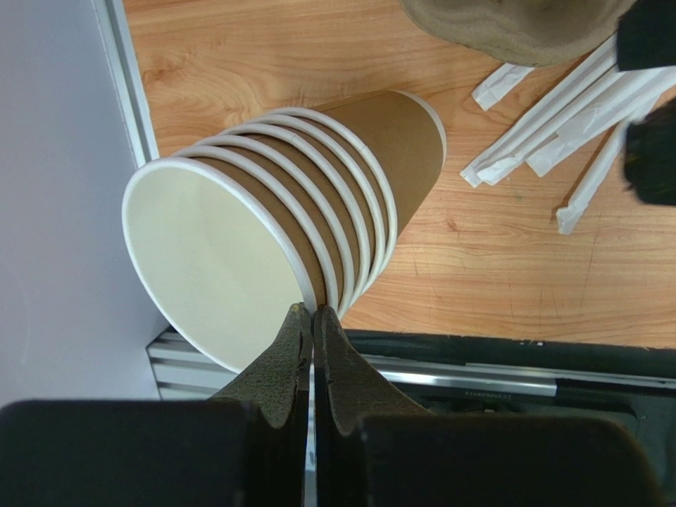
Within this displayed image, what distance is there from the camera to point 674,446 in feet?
1.118

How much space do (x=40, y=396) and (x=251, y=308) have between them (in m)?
0.237

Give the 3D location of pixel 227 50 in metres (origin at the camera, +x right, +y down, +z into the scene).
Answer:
(-0.074, -0.135, 0.301)

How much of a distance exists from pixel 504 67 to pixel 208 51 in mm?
189

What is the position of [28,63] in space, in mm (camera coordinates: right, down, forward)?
(-211, -130, 300)

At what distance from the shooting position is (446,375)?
1.201 ft

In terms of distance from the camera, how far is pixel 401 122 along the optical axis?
208mm

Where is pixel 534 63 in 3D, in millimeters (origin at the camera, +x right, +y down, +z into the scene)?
(88, -86, 210)

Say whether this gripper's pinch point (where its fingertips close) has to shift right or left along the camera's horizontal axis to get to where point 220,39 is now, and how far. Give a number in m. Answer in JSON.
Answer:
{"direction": "left", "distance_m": 0.070}

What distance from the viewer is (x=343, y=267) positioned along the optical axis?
152mm

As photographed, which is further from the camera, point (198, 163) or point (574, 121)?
point (574, 121)

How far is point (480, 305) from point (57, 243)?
316 millimetres

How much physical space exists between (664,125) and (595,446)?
55 mm

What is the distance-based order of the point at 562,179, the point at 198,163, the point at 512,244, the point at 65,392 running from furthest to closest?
the point at 65,392 → the point at 512,244 → the point at 562,179 → the point at 198,163

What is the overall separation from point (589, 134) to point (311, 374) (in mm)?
241

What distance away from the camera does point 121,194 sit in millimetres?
392

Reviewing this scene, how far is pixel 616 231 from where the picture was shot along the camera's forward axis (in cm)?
29.2

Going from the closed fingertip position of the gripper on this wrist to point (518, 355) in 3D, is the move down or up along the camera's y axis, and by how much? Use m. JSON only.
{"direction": "down", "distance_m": 0.057}

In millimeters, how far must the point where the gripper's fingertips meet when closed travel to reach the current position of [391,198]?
56

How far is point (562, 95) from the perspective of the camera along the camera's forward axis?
26.3cm

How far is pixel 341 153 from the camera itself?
16.1 cm

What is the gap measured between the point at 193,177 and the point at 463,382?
0.281m

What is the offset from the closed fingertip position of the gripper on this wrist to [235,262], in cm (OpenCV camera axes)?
(-3.6, -1.7, 4.4)

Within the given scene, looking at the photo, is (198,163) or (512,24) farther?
(512,24)

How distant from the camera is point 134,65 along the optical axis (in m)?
0.338

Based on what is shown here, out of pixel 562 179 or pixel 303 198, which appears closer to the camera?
pixel 303 198

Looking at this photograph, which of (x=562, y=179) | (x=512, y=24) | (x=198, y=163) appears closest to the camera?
(x=198, y=163)
